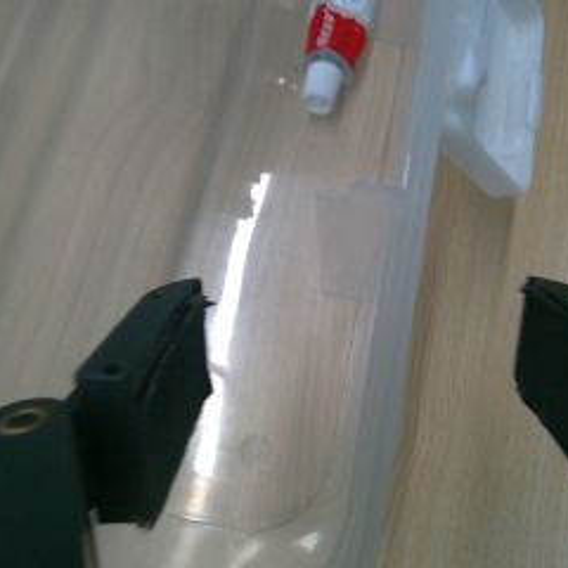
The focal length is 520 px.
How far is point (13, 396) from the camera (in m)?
0.199
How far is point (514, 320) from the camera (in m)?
0.203
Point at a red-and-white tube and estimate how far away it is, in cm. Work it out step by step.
Pixel: (330, 57)
Edges: (305, 52), (359, 59)
Size in the image = sqrt((359 - 305)**2 + (59 - 52)**2) = 54 px
Physical size ~ 2.3 cm
Distance = focal length * physical size / size in the image = 520 * 2.3 / 54 = 22.1 cm
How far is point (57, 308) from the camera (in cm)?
20.8
